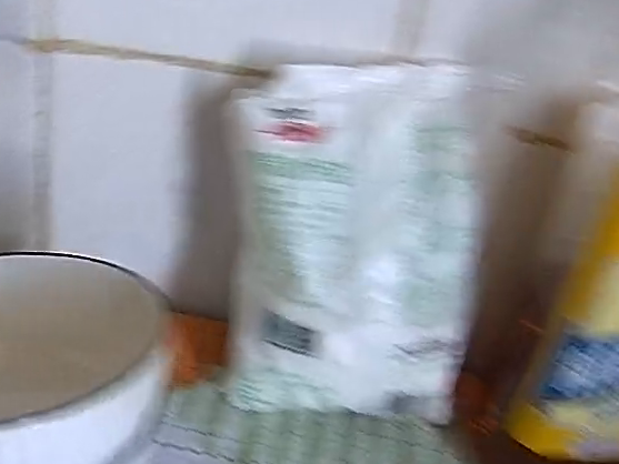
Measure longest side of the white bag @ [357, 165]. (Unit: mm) About 143 millimeters.
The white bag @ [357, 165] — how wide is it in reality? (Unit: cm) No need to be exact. About 9 centimeters.
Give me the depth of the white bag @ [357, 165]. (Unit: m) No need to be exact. About 0.32 meters.
